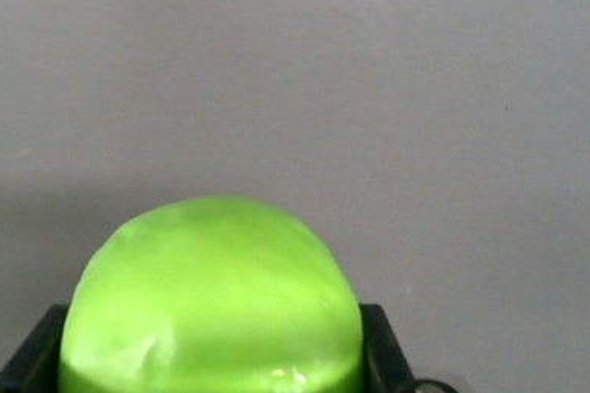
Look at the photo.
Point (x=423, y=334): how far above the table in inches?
0.0 inches

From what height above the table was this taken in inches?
16.7 inches

